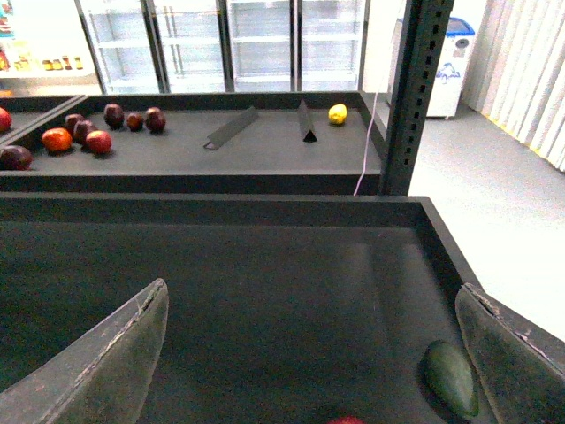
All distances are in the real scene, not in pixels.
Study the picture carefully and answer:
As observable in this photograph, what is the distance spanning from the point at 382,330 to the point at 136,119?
1.207 meters

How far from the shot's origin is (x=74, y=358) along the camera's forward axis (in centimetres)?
6.8

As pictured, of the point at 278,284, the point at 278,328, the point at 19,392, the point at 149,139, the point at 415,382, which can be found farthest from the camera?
the point at 149,139

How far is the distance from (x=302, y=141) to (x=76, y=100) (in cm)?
101.4

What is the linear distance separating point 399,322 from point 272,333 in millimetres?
211

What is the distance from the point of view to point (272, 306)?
0.615 meters

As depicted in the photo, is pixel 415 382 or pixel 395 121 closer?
pixel 415 382

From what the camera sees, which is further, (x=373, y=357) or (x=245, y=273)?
(x=245, y=273)

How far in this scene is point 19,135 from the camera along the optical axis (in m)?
1.165

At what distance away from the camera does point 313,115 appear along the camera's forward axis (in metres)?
1.468

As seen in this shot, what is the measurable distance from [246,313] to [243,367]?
0.102m

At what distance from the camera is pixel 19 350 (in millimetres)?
539

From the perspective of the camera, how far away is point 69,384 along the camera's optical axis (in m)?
0.062

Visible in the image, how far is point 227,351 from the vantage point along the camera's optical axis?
54.0cm

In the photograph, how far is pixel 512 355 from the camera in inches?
3.08

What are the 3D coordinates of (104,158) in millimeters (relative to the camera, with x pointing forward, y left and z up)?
(1150, 583, 174)

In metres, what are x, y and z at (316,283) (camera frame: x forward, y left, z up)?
(0.663, -0.063, -0.135)

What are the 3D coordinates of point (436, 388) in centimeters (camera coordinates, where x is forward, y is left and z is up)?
(46.4, -20.6, -23.6)

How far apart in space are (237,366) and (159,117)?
1079 millimetres

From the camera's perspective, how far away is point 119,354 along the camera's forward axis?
74 millimetres

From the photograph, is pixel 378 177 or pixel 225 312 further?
pixel 378 177

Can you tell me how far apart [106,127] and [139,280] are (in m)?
0.959

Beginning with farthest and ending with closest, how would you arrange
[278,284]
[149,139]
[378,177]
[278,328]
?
[149,139] > [378,177] > [278,284] > [278,328]
